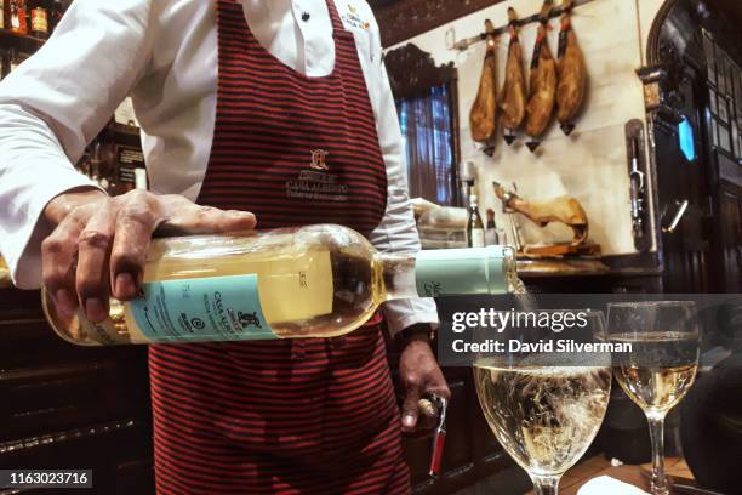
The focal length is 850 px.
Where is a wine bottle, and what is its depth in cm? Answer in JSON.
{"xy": [278, 286], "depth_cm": 58.7}
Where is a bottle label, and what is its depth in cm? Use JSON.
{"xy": [201, 309], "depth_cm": 54.8}
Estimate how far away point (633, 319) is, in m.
0.698
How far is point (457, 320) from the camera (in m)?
0.631
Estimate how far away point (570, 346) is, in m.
0.623
